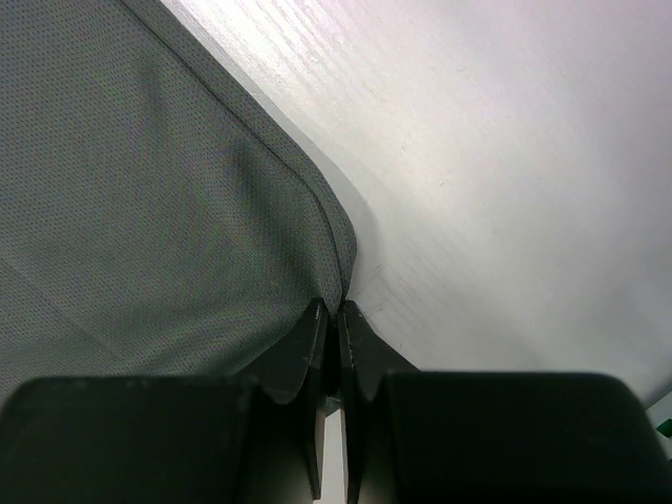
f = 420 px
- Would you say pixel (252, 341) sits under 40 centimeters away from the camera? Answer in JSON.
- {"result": true}
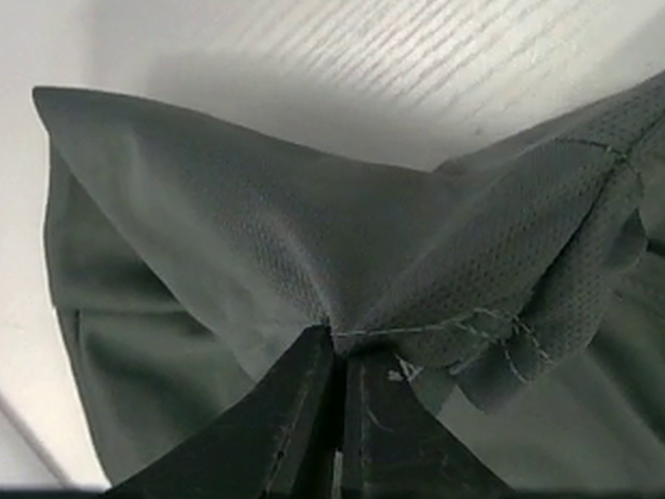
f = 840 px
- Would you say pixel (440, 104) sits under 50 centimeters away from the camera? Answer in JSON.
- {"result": true}
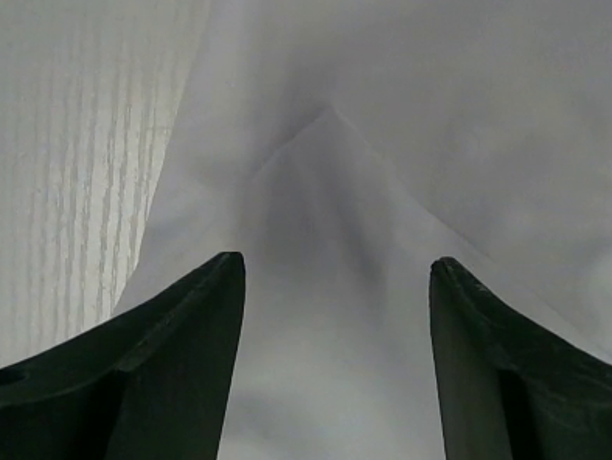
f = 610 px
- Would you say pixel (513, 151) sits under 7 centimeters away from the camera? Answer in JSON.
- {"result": false}
